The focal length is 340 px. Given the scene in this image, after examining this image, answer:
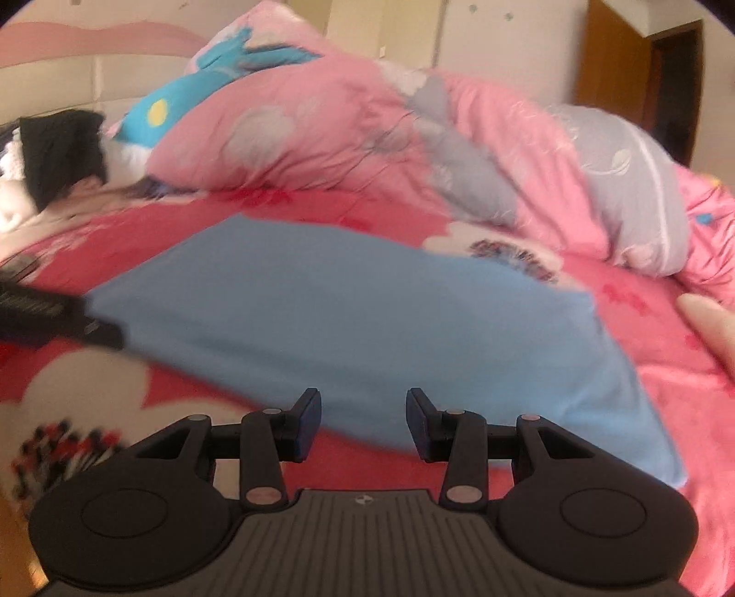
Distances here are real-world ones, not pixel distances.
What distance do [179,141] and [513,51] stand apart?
7.943ft

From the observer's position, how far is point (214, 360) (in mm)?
194

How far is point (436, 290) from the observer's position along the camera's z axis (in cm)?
30.8

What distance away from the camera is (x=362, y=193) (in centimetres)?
55.3

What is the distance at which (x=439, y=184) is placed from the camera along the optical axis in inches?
19.42

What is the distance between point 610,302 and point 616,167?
219 mm

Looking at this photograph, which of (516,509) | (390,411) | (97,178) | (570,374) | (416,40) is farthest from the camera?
(416,40)

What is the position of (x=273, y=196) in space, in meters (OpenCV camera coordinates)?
(-0.151, -0.192, 0.525)

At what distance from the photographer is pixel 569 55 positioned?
1.586 m

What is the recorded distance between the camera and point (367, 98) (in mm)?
449

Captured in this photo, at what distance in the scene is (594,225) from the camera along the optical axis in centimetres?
45.9

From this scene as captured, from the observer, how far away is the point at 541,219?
1.586ft

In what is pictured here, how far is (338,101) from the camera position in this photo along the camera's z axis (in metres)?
0.439

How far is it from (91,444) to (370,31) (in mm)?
2335

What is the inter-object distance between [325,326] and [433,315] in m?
0.088

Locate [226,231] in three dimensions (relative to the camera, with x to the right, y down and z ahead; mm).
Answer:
(-161, -96, 367)

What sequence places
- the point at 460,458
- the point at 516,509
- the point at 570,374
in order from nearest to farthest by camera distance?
the point at 516,509 < the point at 460,458 < the point at 570,374

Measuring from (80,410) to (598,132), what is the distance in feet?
2.250

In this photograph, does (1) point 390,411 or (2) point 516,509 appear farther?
(1) point 390,411

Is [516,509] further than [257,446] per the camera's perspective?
No

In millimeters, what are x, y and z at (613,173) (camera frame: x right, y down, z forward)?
(383, -218, 395)

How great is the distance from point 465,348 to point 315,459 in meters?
0.134

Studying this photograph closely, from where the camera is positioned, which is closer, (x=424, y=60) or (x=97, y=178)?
(x=97, y=178)
